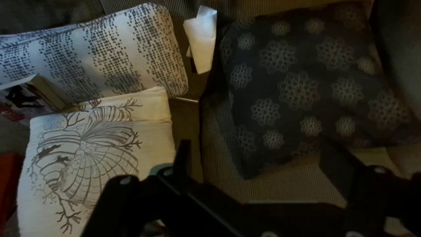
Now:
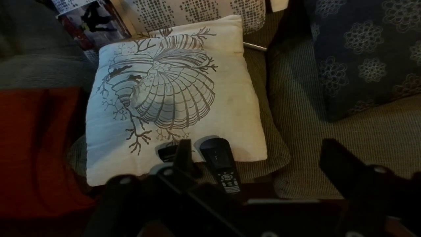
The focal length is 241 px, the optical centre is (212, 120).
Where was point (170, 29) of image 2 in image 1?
[99, 100]
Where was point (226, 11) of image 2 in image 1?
[150, 84]
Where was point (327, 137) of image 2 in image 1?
[245, 191]
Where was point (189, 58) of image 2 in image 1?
[115, 135]
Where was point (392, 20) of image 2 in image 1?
[286, 98]
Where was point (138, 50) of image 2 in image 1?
[68, 124]
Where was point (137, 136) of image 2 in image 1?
[68, 217]
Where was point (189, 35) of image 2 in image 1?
[117, 107]
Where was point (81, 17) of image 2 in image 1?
[6, 96]
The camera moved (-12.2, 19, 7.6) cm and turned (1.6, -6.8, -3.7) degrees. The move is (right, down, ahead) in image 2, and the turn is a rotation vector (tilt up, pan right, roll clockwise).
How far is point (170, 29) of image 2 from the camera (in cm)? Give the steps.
In image 1: (99, 100)
Lens distortion: small
With the camera's turn undone = (99, 100) rotated by (-1.6, 6.8, 3.7) degrees = (134, 102)
Disparity in y = 102 − 29 = 73 px
Pixels from centre = 102 − 120 = -18 px
Depth = (focal length × move down − pixels from centre × move ahead) / disparity = (241 × 19 − (-18) × 7.6) / 73 = (4579 − (-136.8)) / 73 = 4715.8 / 73 = 64.6 cm
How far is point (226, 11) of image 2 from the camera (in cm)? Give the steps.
In image 1: (150, 84)
Lens distortion: small
With the camera's turn undone = (150, 84) rotated by (-1.6, 6.8, 3.7) degrees = (182, 89)
Disparity in y = 89 − 11 = 78 px
Pixels from centre = 89 − 120 = -31 px
Depth = (focal length × move down − pixels from centre × move ahead) / disparity = (241 × 19 − (-31) × 7.6) / 78 = (4579 − (-235.6)) / 78 = 4814.6 / 78 = 61.7 cm
